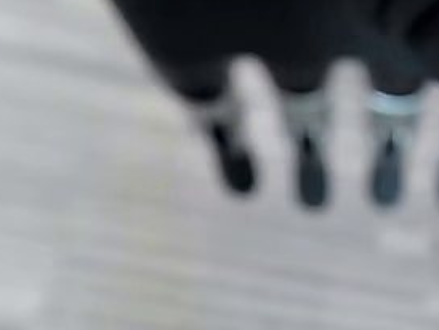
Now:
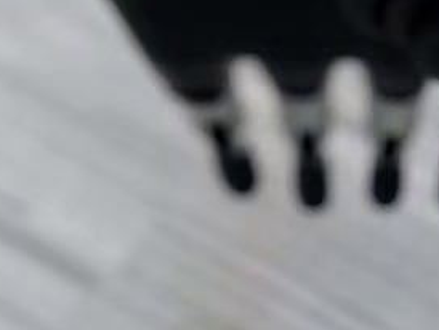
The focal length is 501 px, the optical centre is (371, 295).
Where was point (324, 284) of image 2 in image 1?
[248, 261]
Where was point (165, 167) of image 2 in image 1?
[47, 202]
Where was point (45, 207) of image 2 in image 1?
out of view
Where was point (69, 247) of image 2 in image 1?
out of view
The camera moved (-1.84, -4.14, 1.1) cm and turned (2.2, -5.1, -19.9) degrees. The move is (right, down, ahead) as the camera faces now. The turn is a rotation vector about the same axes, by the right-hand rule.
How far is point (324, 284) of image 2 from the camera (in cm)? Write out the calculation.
Same point in image 1: (248, 261)
Lens distortion: small
Corrected for the turn = (248, 261) rotated by (-2.2, 5.1, 19.9) degrees = (309, 249)
Shift in y = 249 - 284 = -35 px
Pixels from centre = 249 - 295 = -46 px
Depth = (focal length · move down - pixels from centre · move ahead) / shift = (501 · (-4.14) - (-46) · 1.1) / (-35) = (-2074.14 - (-50.6)) / (-35) = -2023.54 / (-35) = 57.8 cm
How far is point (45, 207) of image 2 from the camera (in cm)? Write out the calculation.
Same point in image 1: out of view, so can't triangulate
Depth ≈ 55.3 cm
